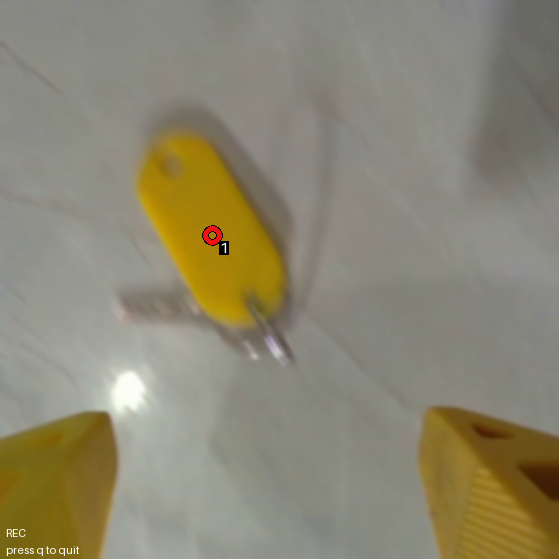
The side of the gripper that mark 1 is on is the left.
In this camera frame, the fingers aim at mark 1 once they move up.
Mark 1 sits 4.7 inches from the camera.
